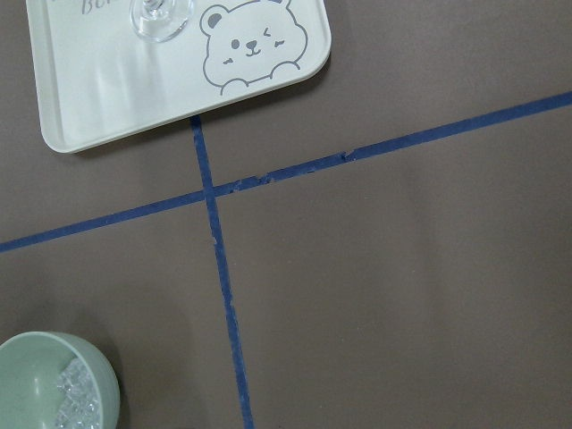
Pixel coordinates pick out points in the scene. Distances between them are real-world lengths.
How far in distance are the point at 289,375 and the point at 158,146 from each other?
247mm

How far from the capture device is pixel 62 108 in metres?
0.438

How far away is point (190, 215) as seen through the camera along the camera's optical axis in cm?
39.1

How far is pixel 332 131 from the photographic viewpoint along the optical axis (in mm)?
362

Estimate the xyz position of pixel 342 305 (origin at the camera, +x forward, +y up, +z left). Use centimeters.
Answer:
(34.9, -7.8, -4.7)

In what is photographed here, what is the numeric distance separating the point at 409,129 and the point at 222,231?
18.7cm

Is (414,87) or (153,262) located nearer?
(414,87)

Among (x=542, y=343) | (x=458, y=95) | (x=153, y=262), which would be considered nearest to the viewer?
(x=542, y=343)

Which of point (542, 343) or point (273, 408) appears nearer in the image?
point (542, 343)

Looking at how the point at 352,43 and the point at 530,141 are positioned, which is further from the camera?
the point at 352,43

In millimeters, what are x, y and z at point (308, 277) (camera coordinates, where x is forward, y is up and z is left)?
(358, -56, -19)

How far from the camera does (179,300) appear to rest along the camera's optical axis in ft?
1.273

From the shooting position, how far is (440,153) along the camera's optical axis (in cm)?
33.8

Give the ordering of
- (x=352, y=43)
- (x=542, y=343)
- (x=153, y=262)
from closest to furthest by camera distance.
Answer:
(x=542, y=343) → (x=352, y=43) → (x=153, y=262)

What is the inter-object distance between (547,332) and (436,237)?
4.14 inches

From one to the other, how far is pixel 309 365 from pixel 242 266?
4.07 inches

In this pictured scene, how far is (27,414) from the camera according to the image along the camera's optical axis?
1.305 ft

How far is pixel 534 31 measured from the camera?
0.326 m

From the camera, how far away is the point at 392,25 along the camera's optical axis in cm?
35.6

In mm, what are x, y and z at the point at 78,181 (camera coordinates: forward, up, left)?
(427, 32, 216)

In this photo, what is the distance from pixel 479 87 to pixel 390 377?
24.6 centimetres

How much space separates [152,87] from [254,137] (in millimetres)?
121

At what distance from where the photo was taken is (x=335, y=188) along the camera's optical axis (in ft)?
1.173
